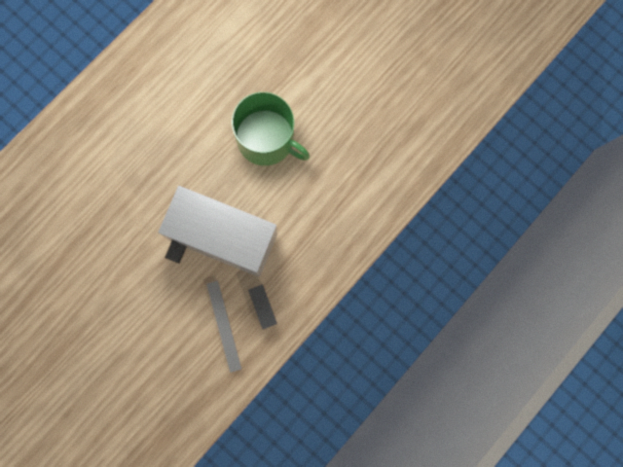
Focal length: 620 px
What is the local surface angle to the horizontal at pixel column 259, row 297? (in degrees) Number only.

0

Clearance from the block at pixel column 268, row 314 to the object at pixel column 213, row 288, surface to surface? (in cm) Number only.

4.5

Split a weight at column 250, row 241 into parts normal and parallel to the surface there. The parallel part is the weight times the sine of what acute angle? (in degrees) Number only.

0

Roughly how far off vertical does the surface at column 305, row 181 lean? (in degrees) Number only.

90

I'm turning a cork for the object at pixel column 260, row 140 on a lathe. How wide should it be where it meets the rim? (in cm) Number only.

9.6

